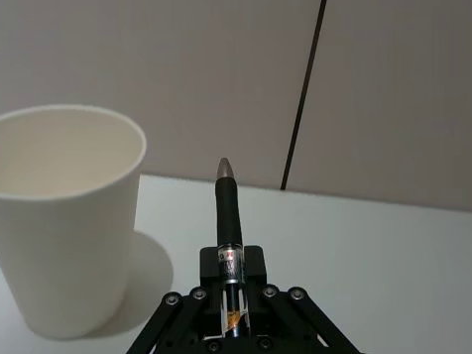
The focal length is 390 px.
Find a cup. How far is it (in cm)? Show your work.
Position in the image: (49, 175)
Edge pixels: (27, 109), (120, 302)
Size in the image = √((120 - 27)² + (302 - 109)²) = 214 px
Real size ≈ 12.9 cm
Depth = focal length × real size / size in the image = 390 × 12.9 / 214 = 23.5 cm
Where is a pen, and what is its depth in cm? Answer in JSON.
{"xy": [236, 323], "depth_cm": 14.5}
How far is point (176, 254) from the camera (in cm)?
29.7
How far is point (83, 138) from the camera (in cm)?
23.8
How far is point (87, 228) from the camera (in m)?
0.185
